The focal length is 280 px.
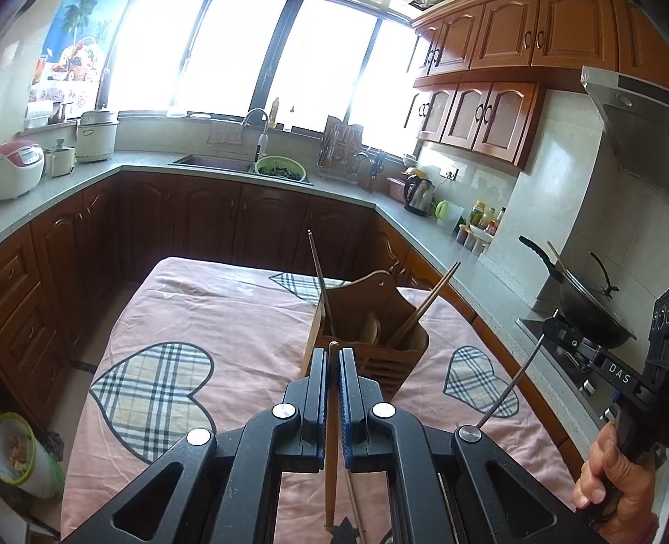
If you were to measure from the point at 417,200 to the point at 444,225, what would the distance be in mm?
264

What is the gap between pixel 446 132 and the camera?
1.384m

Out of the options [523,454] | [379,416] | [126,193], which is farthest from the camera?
[126,193]

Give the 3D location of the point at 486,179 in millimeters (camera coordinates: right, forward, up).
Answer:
(902, 1412, 556)

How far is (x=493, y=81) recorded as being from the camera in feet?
3.164

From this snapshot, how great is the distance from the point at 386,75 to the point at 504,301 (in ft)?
5.977

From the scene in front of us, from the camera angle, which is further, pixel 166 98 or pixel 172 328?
pixel 166 98

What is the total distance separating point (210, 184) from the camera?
124.3 cm

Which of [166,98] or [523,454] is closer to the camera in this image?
[523,454]

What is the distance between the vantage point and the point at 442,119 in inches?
55.61

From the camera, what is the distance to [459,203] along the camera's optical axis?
1.630 meters

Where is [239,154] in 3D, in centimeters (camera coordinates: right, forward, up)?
(-62.1, 165.7, 78.3)

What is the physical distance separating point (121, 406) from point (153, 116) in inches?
76.46

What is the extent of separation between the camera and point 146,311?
40.9 cm

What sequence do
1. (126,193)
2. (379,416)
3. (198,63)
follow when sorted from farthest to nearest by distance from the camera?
(198,63), (126,193), (379,416)

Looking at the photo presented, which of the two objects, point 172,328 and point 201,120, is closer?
point 172,328

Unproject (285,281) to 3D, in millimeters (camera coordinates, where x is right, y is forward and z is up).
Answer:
(-112, 629, -21)

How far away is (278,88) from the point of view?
5.238 feet

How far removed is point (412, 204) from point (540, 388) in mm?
1373

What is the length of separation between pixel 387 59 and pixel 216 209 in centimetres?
165.7

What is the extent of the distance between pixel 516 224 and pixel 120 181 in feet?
6.242

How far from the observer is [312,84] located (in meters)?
1.638

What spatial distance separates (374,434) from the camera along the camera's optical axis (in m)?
0.067
